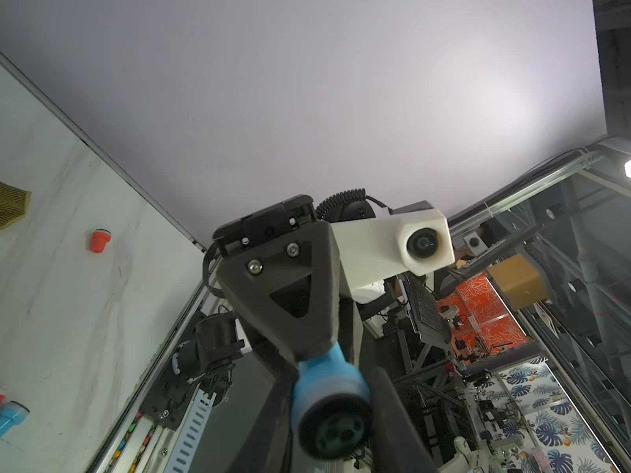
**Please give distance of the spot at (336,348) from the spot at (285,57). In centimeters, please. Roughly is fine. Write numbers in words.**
Fifty-eight centimetres.

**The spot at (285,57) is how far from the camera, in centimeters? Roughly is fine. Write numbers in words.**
Fifty-three centimetres.

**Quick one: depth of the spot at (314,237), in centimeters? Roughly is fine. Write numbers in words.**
Fifteen centimetres.

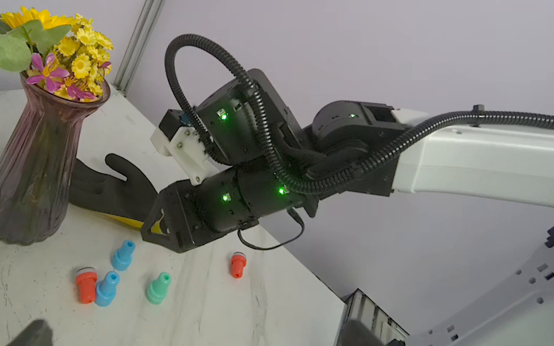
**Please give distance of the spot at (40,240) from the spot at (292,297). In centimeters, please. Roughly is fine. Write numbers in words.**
Forty-three centimetres.

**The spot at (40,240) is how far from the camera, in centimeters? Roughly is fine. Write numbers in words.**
Forty-two centimetres.

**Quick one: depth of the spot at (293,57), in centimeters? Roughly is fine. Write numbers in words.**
Seventy-four centimetres.

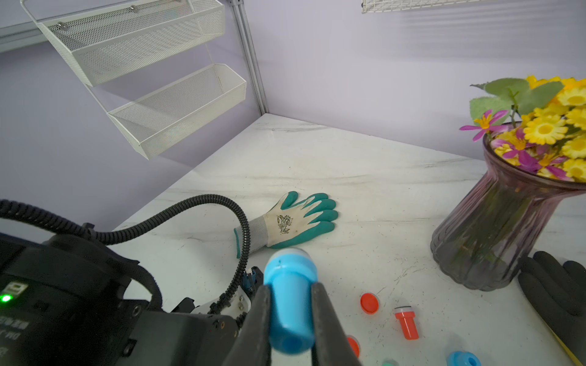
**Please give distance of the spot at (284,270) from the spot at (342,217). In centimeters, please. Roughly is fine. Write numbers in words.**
Thirty-seven centimetres.

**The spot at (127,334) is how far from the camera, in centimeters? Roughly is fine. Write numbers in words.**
Thirteen centimetres.

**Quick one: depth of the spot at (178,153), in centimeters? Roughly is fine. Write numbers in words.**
Sixty-six centimetres.

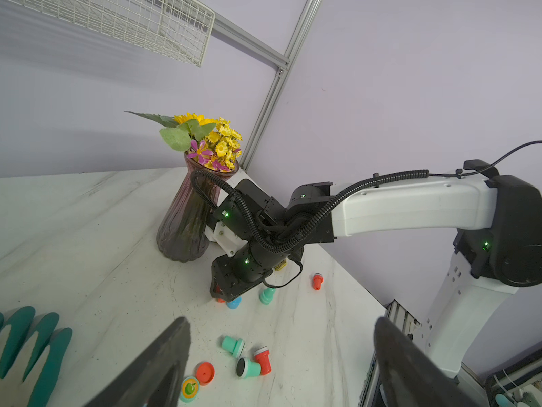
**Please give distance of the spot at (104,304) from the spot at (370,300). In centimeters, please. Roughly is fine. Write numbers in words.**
Sixty-four centimetres.

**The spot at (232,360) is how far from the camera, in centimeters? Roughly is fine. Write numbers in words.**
Thirty-eight centimetres.

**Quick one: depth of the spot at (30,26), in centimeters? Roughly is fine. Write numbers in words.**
Thirty-eight centimetres.

